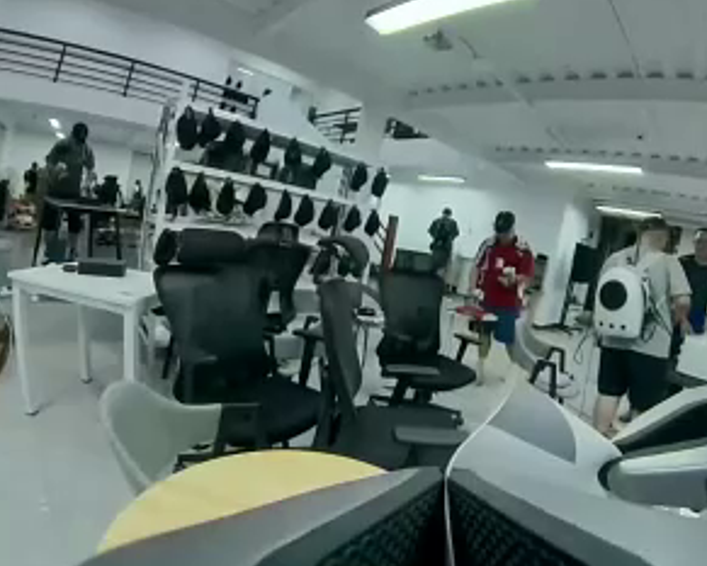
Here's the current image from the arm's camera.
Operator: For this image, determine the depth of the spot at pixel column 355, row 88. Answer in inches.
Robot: Maybe 151.0 in.
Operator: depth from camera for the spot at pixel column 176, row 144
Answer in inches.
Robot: Maybe 97.0 in.
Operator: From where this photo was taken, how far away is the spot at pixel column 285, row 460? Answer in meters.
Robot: 0.747 m from the camera.
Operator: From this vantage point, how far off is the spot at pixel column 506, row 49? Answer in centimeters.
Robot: Approximately 253.1 cm.
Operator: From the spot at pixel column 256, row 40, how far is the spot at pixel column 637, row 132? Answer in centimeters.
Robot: My estimate is 406.9 cm.
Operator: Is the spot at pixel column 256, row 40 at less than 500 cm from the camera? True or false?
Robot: true
